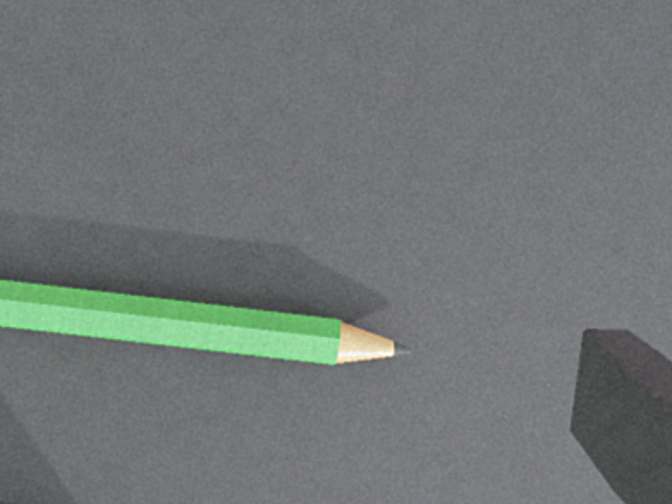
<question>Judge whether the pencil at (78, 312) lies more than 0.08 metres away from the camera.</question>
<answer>yep</answer>
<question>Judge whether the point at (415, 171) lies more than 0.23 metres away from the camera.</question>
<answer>nope</answer>
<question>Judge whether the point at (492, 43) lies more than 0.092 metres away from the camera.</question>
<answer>yep</answer>
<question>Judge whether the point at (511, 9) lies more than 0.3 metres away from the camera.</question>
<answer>nope</answer>
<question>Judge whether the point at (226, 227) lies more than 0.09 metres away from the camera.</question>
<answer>yep</answer>
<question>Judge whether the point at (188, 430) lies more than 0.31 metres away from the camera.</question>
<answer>nope</answer>
